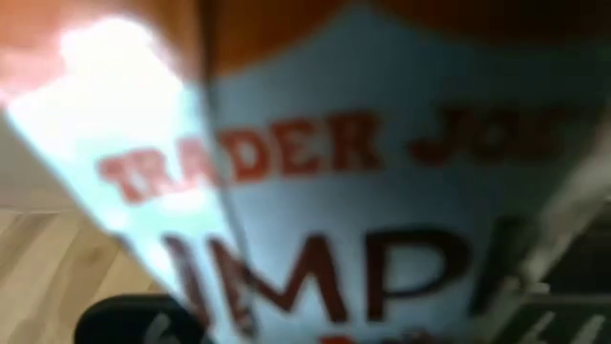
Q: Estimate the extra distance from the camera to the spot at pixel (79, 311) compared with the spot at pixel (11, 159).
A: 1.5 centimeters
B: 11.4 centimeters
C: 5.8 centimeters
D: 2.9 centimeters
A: C: 5.8 centimeters
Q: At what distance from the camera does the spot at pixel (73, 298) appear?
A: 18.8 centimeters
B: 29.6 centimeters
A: B: 29.6 centimeters
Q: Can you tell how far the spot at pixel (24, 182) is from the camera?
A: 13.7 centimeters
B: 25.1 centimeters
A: B: 25.1 centimeters
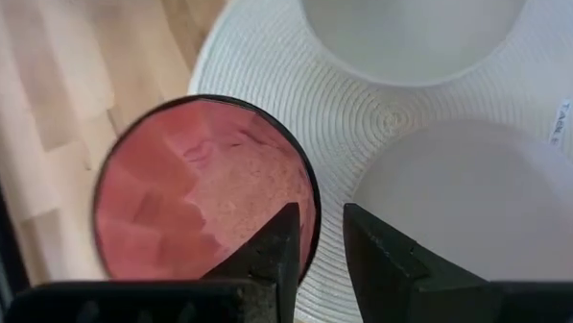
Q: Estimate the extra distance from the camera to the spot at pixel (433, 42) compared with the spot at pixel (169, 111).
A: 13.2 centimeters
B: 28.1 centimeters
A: A: 13.2 centimeters
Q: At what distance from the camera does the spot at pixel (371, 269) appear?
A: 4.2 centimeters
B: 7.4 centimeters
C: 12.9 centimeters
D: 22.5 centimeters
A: B: 7.4 centimeters
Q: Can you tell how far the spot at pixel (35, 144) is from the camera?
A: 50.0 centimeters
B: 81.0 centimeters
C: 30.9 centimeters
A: C: 30.9 centimeters
